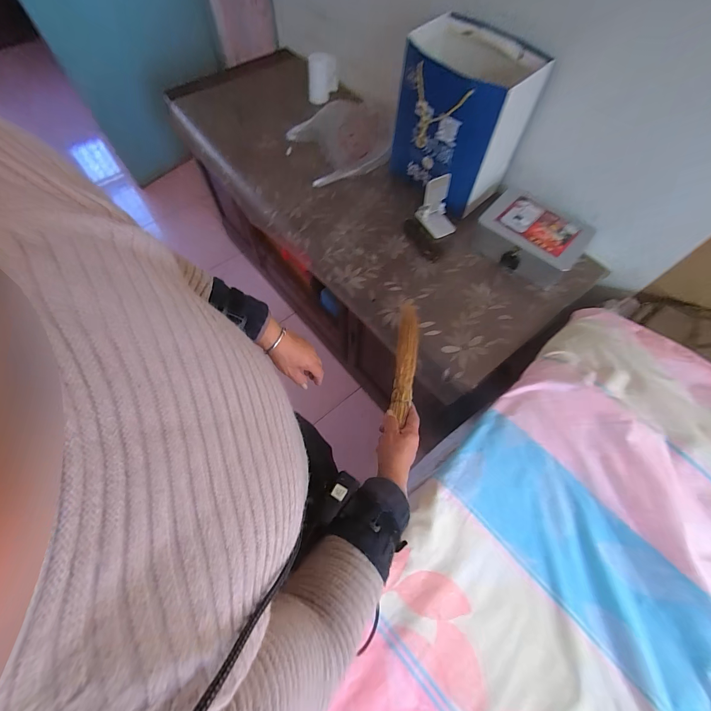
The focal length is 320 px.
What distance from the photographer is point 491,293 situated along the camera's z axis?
0.81m

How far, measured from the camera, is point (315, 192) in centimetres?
97.6

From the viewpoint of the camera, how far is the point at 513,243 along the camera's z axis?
78.8 centimetres

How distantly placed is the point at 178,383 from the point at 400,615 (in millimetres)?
515

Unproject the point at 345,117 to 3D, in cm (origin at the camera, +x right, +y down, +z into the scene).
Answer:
(-3.2, -75.7, 103.2)

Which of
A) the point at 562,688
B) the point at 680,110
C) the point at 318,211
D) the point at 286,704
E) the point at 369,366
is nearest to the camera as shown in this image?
the point at 286,704

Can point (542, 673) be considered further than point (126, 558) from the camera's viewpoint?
Yes

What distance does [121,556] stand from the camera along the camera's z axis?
0.472ft

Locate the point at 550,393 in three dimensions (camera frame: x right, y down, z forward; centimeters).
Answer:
(37.9, 7.4, 63.2)

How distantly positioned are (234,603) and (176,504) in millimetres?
65

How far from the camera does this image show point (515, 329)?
75.5cm

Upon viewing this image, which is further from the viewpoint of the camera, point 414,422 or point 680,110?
point 680,110

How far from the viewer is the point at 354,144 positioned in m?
1.02

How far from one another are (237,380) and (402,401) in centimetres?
37.4

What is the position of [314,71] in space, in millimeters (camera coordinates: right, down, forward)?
(-146, -1018, 1166)

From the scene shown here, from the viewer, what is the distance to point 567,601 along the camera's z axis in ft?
1.68

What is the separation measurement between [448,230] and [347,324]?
495mm

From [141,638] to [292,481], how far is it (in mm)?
130

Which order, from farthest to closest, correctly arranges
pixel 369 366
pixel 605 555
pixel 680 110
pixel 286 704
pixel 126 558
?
1. pixel 369 366
2. pixel 680 110
3. pixel 605 555
4. pixel 286 704
5. pixel 126 558

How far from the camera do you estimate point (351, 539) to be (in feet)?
1.26

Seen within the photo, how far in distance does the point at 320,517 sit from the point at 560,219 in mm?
868

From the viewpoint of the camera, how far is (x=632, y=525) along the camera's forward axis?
535 millimetres
